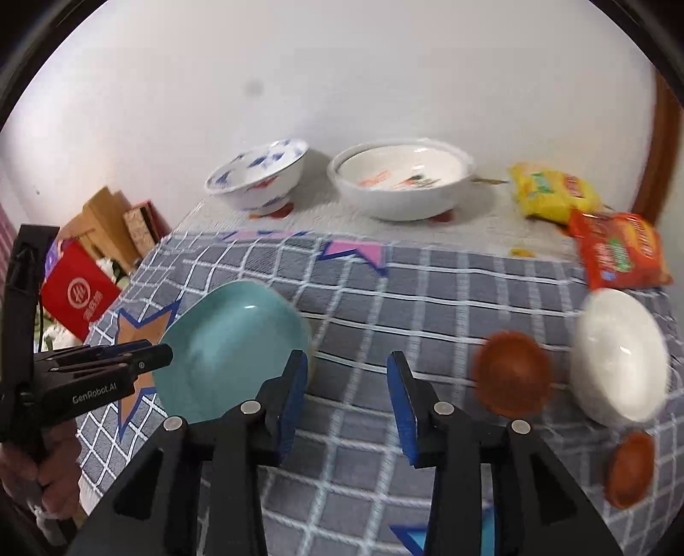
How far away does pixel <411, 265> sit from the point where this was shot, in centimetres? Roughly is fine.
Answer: Its depth is about 28 centimeters.
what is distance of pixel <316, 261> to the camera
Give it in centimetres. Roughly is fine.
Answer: Depth: 30 centimeters.
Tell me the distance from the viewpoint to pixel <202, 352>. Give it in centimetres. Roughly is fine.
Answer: The camera is 23 centimeters from pixel <202, 352>.
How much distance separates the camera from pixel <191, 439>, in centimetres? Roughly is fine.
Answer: Close to 6 centimeters.
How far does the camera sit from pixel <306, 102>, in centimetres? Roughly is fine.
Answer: 37 centimeters.
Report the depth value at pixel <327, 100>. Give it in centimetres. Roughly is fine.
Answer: Its depth is about 36 centimeters.
